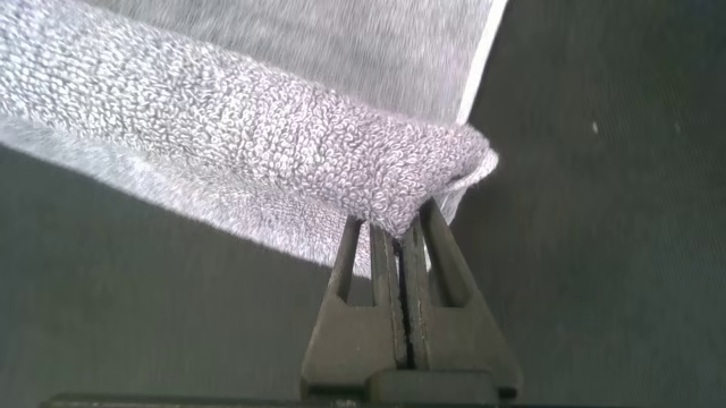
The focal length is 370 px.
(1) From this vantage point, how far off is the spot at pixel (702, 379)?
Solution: 20.2 cm
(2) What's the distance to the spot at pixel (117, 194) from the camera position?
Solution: 21.0 cm
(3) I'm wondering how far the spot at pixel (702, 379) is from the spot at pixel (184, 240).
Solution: 30.1 cm
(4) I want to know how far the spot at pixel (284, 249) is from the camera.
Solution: 20.7 cm
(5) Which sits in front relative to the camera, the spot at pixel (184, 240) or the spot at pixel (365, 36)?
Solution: the spot at pixel (365, 36)
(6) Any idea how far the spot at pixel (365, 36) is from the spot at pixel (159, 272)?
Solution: 17.5 cm
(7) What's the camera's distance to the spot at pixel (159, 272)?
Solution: 21.5 cm
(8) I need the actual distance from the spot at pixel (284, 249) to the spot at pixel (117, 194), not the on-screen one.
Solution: 10.2 cm
